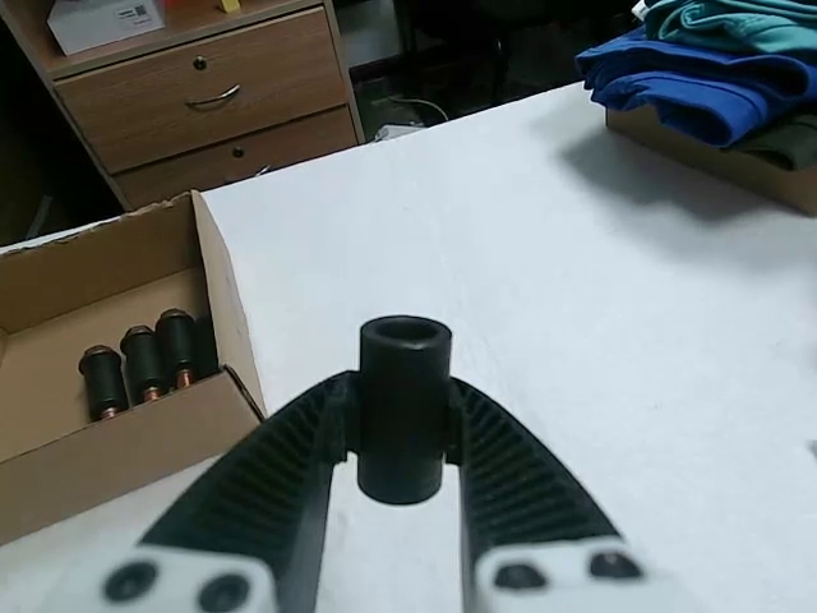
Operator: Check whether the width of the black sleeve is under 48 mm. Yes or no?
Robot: Yes
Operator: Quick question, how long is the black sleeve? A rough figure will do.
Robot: 43 mm
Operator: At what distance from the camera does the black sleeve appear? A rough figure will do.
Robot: 123 mm
